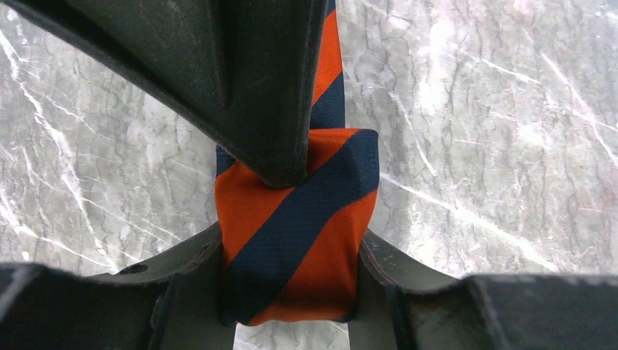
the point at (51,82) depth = 0.16 meters
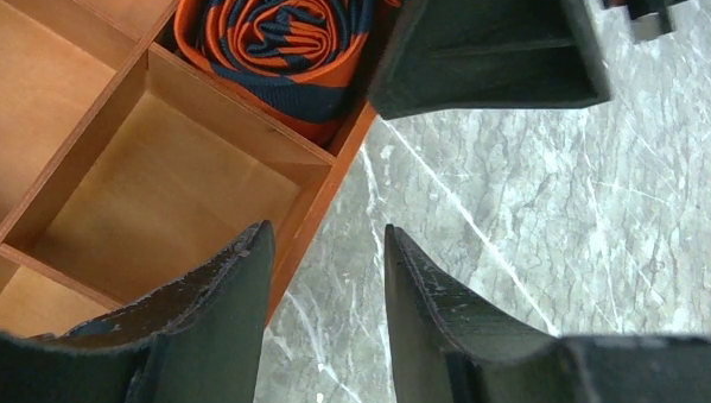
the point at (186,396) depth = 0.07 meters
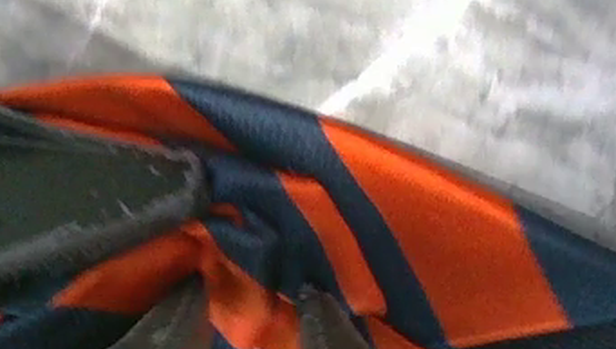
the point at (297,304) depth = 0.14 meters
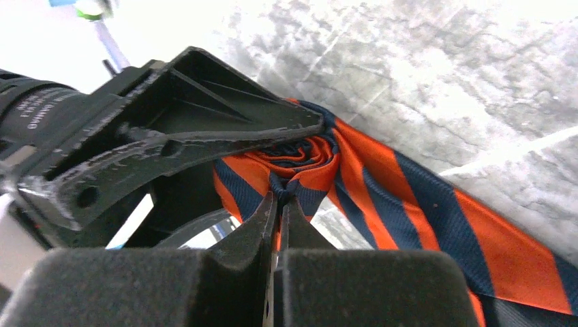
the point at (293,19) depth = 0.15 meters
